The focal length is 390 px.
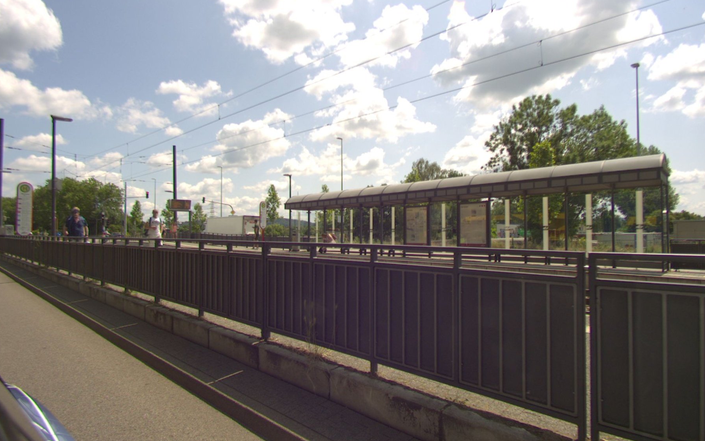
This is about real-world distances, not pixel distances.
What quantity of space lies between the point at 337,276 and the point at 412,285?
10.0 ft

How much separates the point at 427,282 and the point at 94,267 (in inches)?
347

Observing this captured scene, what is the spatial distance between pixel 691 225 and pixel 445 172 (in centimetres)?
3491

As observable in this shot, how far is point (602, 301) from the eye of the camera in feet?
26.3

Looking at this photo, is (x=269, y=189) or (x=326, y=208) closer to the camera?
(x=326, y=208)

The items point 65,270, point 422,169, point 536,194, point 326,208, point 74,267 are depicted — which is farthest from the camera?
point 422,169

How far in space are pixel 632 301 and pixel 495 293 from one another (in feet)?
9.45

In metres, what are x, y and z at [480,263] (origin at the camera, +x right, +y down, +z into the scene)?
(4.41, 1.45, 13.48)

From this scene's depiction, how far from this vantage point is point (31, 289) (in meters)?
9.46

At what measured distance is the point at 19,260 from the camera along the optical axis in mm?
15463

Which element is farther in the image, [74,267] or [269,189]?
[269,189]

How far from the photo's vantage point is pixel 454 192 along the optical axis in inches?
573

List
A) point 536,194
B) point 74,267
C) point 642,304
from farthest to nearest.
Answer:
point 536,194 → point 74,267 → point 642,304

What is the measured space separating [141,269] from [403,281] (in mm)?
8308

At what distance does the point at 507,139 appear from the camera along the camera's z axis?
4501cm

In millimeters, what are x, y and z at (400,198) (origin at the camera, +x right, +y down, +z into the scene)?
(1976, -871, 16202)

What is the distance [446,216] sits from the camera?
16830 mm

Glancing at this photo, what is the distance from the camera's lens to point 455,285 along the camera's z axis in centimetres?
1170

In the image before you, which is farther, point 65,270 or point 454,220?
point 454,220

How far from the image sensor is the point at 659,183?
38.8ft

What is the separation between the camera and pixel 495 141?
156 ft

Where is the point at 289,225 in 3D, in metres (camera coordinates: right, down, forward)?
(-3.51, 0.27, 21.82)

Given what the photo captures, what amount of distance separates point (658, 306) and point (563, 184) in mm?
4649
